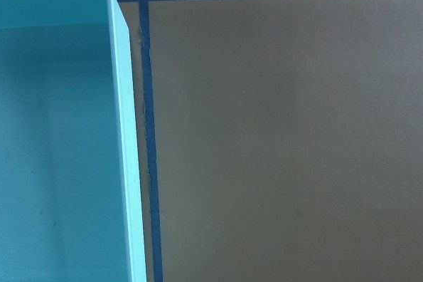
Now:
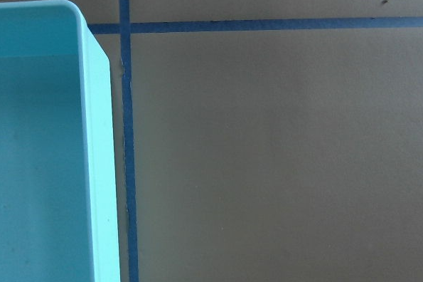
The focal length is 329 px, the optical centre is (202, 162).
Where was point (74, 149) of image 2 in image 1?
[96, 116]
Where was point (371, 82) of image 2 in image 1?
[382, 46]
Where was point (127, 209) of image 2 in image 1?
[149, 173]
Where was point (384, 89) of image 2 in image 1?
[395, 53]
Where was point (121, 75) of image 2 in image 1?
[141, 43]
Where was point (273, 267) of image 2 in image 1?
[287, 226]
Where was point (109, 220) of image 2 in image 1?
[134, 181]
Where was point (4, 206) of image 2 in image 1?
[31, 172]
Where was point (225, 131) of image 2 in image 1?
[242, 96]
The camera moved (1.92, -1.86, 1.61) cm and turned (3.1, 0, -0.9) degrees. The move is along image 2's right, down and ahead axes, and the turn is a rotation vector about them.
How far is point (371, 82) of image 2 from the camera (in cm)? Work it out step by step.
Match in image 1: (382, 46)
Lens distortion: small
Corrected for the turn = (382, 46) rotated by (-3.1, 0, 0.9) degrees = (381, 68)
Disparity in y = 68 - 82 = -14 px
Pixels from centre = 68 - 162 = -94 px
Depth = (focal length * move down - pixels from centre * move ahead) / disparity = (329 * (-1.86) - (-94) * 1.61) / (-14) = (-611.94 - (-151.34)) / (-14) = -460.6 / (-14) = 32.9 cm
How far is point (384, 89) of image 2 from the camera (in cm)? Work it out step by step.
Match in image 1: (395, 53)
Lens distortion: small
Corrected for the turn = (395, 53) rotated by (-3.1, 0, 0.9) degrees = (393, 75)
Disparity in y = 75 - 89 = -14 px
Pixels from centre = 75 - 162 = -87 px
Depth = (focal length * move down - pixels from centre * move ahead) / disparity = (329 * (-1.86) - (-87) * 1.61) / (-14) = (-611.94 - (-140.07)) / (-14) = -471.87 / (-14) = 33.7 cm
